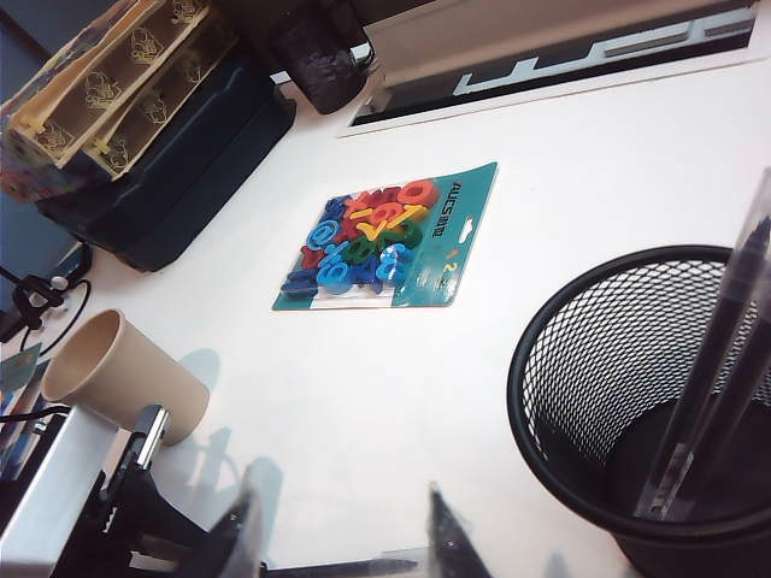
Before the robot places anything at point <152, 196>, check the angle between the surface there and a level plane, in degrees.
89

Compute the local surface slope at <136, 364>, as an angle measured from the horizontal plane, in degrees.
79

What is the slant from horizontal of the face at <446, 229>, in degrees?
1

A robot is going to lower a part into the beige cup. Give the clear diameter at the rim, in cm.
7.0

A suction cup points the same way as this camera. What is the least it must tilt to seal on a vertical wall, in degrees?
38

